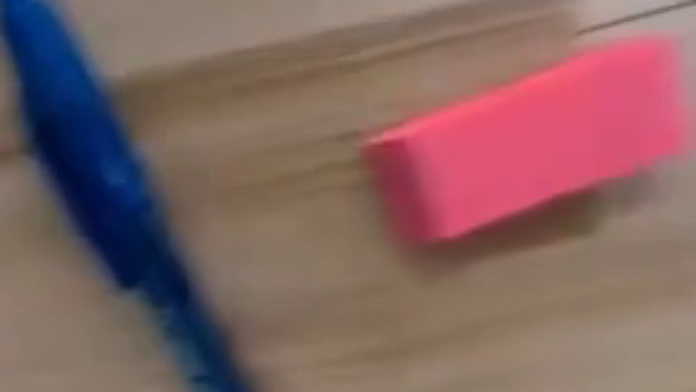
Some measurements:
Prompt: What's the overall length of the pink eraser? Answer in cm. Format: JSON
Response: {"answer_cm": 5.6}

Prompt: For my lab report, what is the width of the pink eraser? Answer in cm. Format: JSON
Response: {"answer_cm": 2.2}

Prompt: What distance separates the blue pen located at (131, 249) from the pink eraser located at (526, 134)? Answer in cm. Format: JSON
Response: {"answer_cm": 7.3}

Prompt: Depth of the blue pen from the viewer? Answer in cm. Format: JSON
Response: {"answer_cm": 16.1}

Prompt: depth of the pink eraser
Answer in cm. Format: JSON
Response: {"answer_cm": 15.5}

